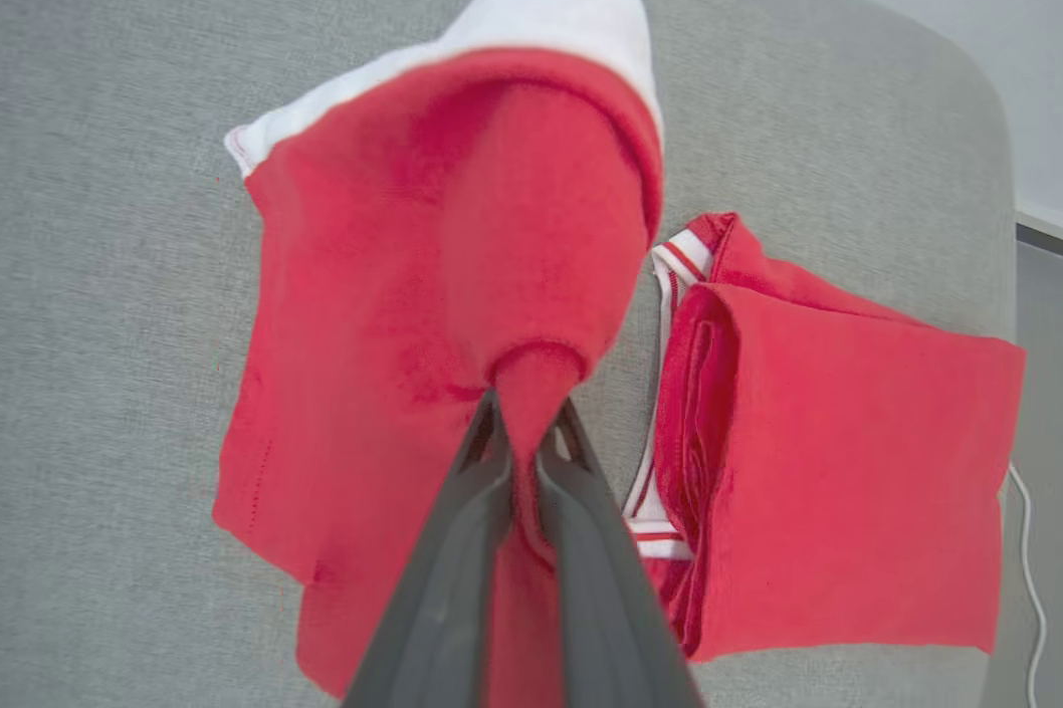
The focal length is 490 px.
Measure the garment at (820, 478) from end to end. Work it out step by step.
Real size ≈ 16.4 cm
Endpoints: (803, 645), (840, 289)
Size in pixels = √((840 − 803)² + (645 − 289)²) = 358 px
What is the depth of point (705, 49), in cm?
24.8
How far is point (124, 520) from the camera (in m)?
0.187
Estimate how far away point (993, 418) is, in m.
0.236
